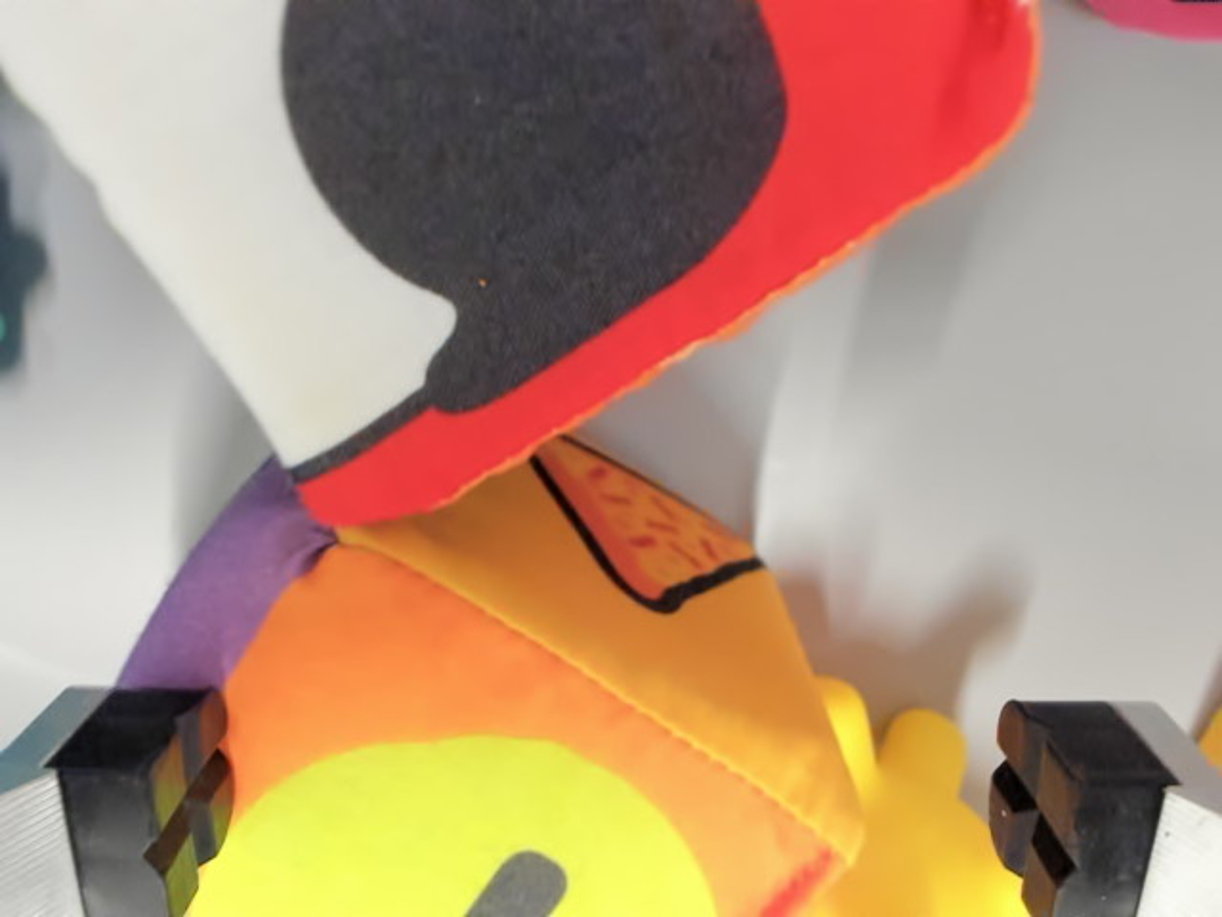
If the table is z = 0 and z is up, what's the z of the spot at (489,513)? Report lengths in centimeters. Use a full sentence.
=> The spot at (489,513) is 5.8cm above the table.
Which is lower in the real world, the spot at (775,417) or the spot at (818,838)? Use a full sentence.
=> The one that's lower is the spot at (775,417).
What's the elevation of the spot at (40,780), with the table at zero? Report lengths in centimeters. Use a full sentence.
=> Measured up from the table, the spot at (40,780) is at 9.4cm.
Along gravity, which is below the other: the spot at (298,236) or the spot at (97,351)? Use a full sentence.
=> The one that's lower is the spot at (97,351).
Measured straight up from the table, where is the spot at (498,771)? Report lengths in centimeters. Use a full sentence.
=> Measured up from the table, the spot at (498,771) is at 7.4cm.
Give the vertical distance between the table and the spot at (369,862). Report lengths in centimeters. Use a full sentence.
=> Measured up from the table, the spot at (369,862) is at 7.4cm.
